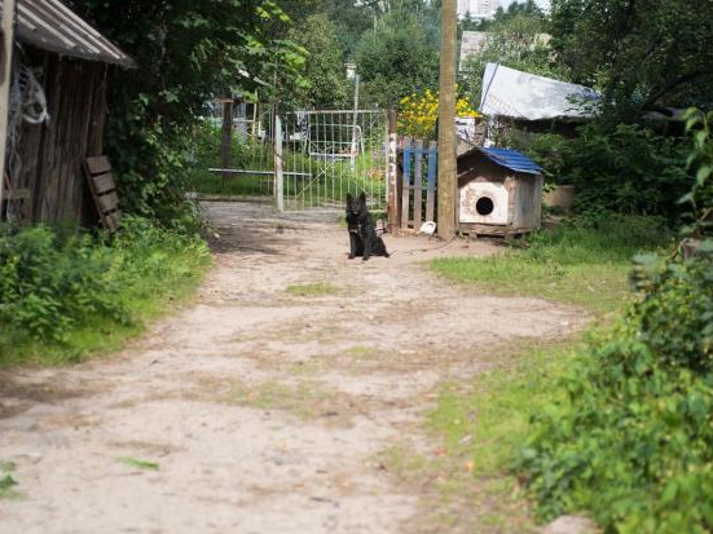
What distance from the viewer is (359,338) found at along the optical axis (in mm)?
9492

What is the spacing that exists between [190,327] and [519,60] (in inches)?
1783

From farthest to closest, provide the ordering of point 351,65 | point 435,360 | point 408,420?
point 351,65
point 435,360
point 408,420

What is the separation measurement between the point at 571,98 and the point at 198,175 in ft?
32.4

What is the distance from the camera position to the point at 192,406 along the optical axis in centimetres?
698

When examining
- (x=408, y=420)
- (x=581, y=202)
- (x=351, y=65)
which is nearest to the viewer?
(x=408, y=420)

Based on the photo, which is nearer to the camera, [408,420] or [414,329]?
[408,420]

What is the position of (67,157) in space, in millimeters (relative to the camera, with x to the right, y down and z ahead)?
(-3316, -1264, 12218)

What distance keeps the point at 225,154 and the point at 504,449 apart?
24430 millimetres

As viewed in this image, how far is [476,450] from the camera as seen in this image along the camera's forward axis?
592cm

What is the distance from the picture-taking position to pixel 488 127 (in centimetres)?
3004

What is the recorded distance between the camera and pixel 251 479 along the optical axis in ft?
18.2

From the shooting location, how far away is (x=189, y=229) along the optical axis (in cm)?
1563

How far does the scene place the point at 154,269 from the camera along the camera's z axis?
1180 centimetres

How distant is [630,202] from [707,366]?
15153 mm

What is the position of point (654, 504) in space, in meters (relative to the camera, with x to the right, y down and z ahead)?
(1.22, 0.98, 4.34)

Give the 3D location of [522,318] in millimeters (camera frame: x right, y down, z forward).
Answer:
(1658, 518, 10614)

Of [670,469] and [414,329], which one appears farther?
[414,329]

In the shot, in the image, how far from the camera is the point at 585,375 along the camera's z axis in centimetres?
609

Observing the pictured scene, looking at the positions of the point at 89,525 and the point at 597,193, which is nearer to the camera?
the point at 89,525

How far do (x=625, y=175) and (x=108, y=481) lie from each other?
17.4 metres

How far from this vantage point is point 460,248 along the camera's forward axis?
17.5 meters

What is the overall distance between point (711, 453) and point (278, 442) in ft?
8.18
